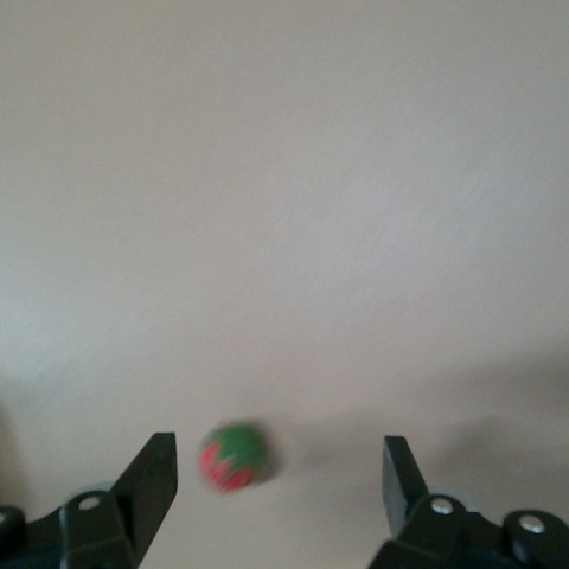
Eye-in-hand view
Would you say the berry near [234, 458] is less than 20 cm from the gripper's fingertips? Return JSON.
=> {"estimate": true}
